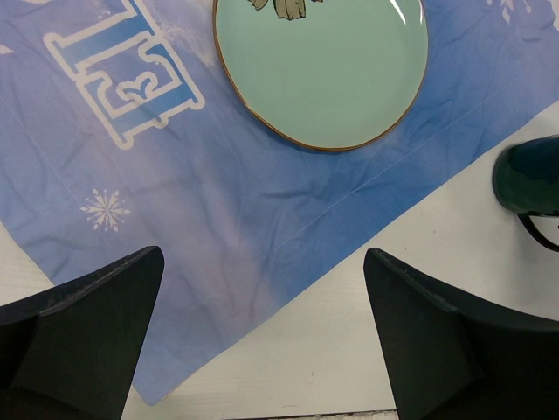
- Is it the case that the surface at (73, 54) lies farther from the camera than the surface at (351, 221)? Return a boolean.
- false
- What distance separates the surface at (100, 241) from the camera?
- 264 millimetres
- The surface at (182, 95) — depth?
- 273 millimetres
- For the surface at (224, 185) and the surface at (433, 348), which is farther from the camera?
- the surface at (224, 185)
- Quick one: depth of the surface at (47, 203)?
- 252 millimetres
